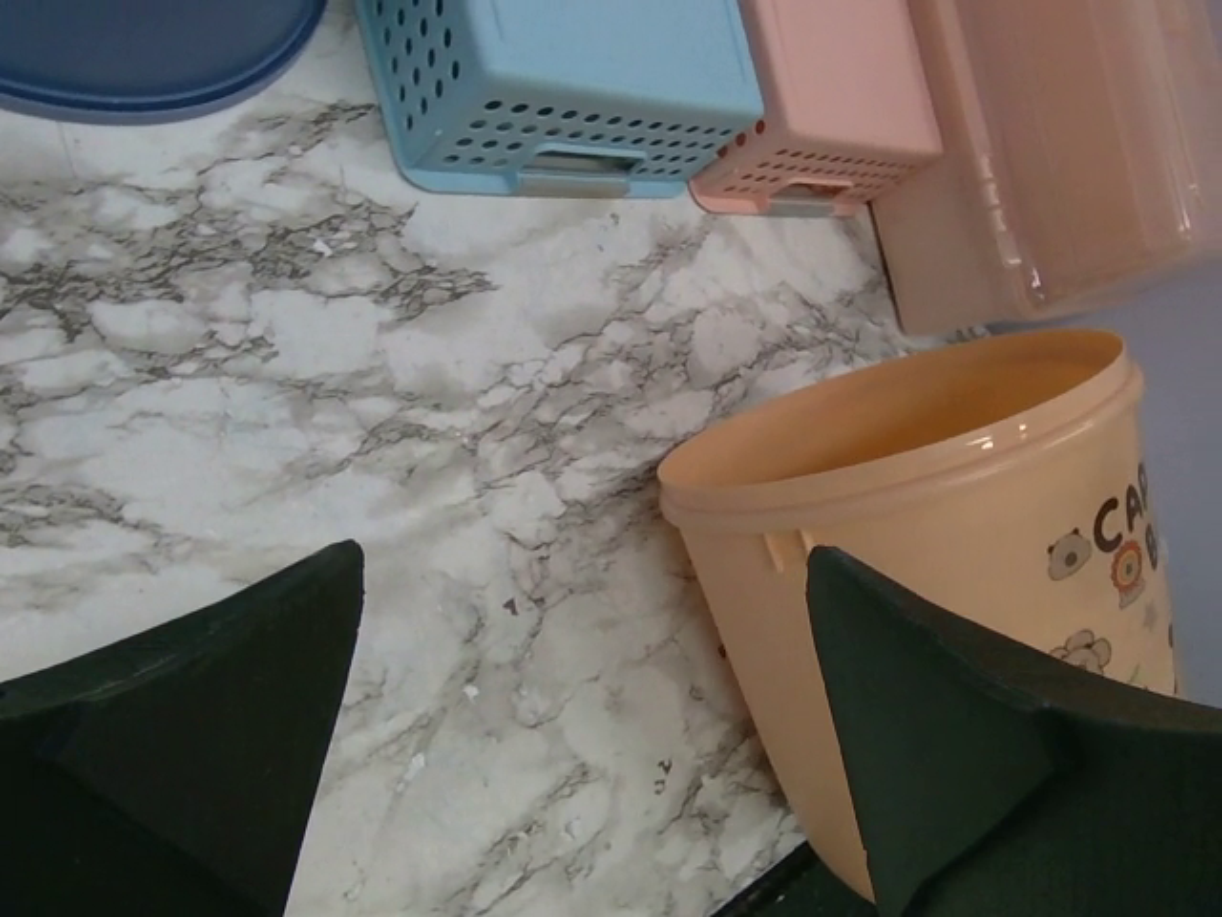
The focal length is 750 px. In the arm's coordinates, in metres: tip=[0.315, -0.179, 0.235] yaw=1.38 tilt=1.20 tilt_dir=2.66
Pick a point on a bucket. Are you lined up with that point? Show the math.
Bucket: pixel (978, 469)
Spot straight below the gripper: (293, 606)
Error right in the picture ≈ 0.179 m
Error up in the picture ≈ 0.046 m
Picture right, in the arm's axes = (cos(yaw), sin(yaw)) = (cos(1.38), sin(1.38)) = (0.190, 0.982)
Picture up, in the arm's axes = (-sin(yaw), cos(yaw)) = (-0.982, 0.190)
Move = error right × picture right + error up × picture up = 0.179 × (0.190, 0.982) + 0.046 × (-0.982, 0.190) = (-0.011, 0.185) m
Goal = tip + move = (0.315, -0.179) + (-0.011, 0.185) = (0.304, 0.006) m
Length of the move = √((-0.011)² + 0.185²) = 0.185 m
Lined up (within 0.02 m)? 0.185 ≥ 0.02, so no
